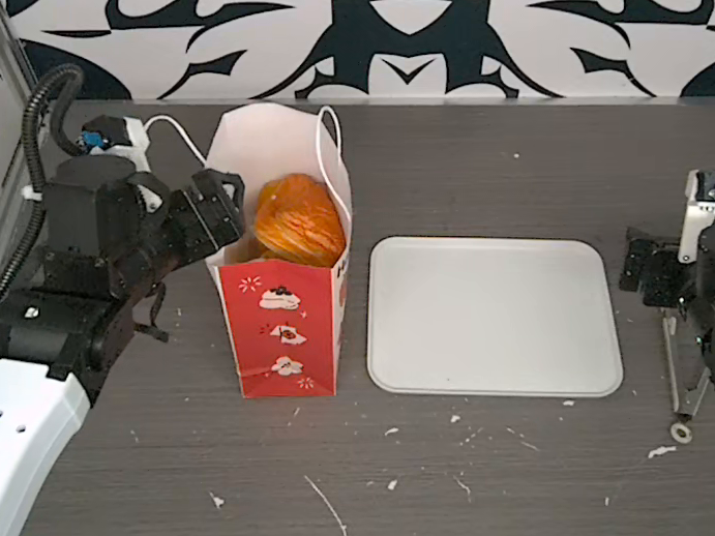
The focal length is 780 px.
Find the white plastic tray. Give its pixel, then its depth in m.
(447, 316), 0.985 m
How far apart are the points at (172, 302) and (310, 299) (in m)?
0.15
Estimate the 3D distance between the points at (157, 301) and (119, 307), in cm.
12.2
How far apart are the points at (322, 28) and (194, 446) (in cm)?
61.3
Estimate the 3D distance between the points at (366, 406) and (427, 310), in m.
0.14
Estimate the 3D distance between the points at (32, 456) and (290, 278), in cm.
30.9
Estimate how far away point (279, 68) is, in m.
1.23
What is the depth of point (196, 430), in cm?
89.9
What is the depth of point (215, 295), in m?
0.75
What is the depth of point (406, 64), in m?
1.23
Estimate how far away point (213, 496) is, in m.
0.86
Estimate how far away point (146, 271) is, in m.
0.62
